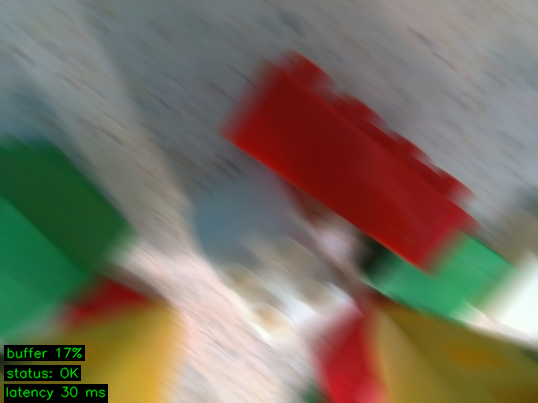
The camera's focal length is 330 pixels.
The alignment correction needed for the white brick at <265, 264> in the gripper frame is 3 mm left and 12 mm up.
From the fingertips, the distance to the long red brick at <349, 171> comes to 48 mm.
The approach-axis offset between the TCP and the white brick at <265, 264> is 10 mm.
